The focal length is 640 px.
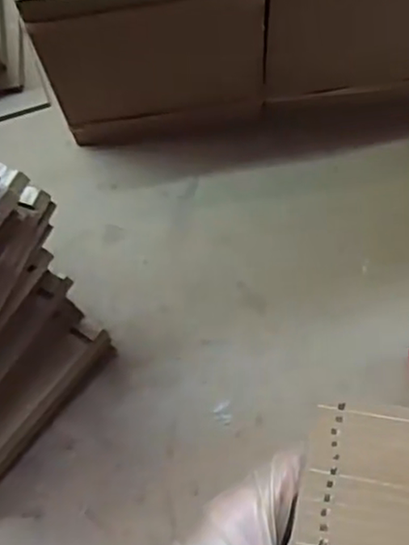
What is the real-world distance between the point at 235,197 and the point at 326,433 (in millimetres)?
166

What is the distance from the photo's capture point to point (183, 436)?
1.037 feet

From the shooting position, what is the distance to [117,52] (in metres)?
0.334

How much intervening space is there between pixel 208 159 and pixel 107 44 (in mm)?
97

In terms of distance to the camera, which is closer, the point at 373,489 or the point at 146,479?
the point at 373,489

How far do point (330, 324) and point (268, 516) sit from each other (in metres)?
0.123

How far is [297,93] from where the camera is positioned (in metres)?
0.379

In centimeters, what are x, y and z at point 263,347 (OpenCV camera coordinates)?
(3.1, 4.0, 33.1)

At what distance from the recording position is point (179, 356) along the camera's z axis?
333 mm

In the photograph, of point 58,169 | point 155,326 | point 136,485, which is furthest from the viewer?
point 58,169

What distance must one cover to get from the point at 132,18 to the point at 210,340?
163mm

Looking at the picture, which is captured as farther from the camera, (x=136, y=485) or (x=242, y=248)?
(x=242, y=248)

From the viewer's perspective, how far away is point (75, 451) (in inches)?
12.66

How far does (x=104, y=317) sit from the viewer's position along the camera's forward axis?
34.3 centimetres

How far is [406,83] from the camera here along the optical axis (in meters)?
0.378

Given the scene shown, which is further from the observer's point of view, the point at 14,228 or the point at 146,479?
the point at 146,479

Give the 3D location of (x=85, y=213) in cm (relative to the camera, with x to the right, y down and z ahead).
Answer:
(-6.6, -3.2, 36.9)

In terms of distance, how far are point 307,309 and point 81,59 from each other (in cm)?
17.1

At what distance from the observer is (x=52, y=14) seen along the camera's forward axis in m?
0.306

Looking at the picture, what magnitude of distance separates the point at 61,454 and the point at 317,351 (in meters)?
0.139

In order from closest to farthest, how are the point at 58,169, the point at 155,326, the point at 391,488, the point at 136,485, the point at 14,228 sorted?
the point at 391,488 → the point at 14,228 → the point at 136,485 → the point at 155,326 → the point at 58,169

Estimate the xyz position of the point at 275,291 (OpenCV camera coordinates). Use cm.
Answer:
(3.9, 1.1, 34.2)

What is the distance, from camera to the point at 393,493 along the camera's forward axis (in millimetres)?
225
